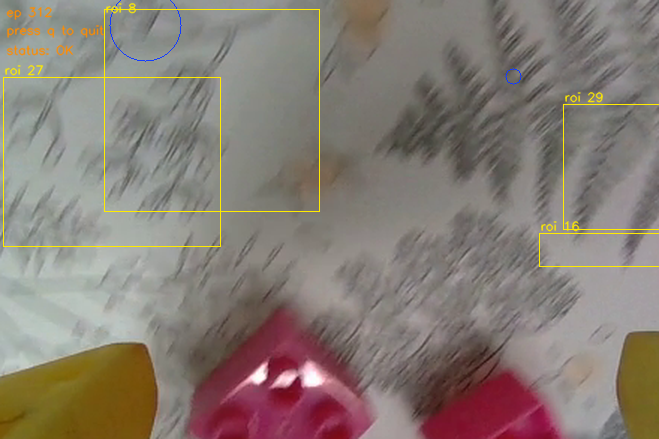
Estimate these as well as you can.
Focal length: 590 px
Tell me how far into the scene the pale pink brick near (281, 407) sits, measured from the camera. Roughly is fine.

134mm

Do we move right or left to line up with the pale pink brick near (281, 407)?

Left

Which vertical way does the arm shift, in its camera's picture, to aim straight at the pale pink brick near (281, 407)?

Down

